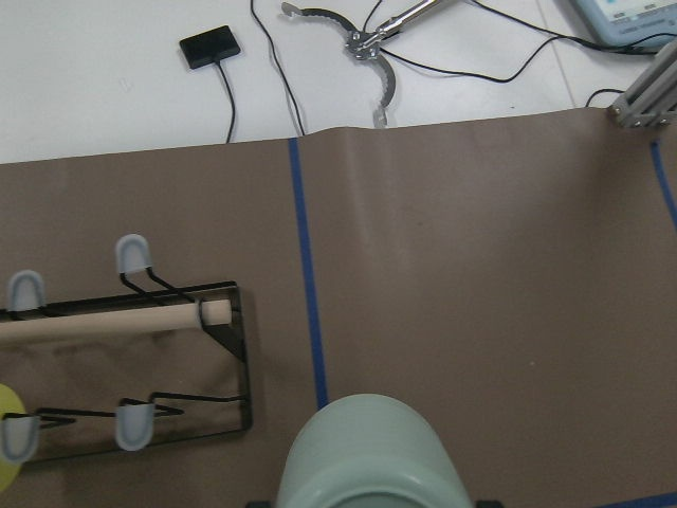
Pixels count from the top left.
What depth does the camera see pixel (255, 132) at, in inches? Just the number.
25.4
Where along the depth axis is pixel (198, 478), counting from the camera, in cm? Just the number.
41.4
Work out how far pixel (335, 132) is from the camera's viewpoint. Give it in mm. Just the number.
528
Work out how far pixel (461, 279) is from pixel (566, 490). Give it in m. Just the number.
0.206
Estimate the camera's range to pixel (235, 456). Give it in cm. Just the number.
42.2
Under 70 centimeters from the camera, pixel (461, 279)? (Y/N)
Y.
